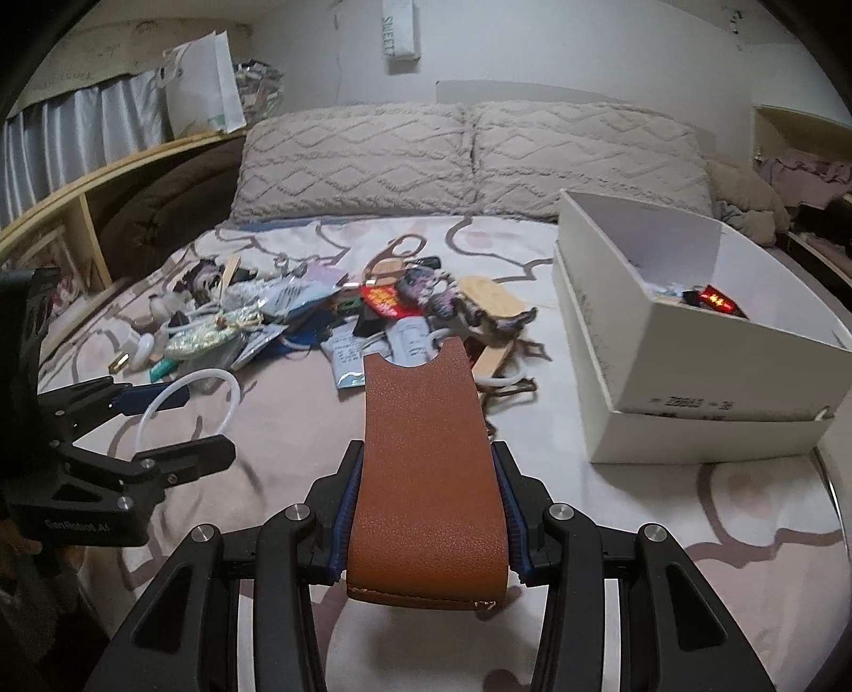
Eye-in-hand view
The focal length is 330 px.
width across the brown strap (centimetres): 4.2
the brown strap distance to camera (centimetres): 10.0
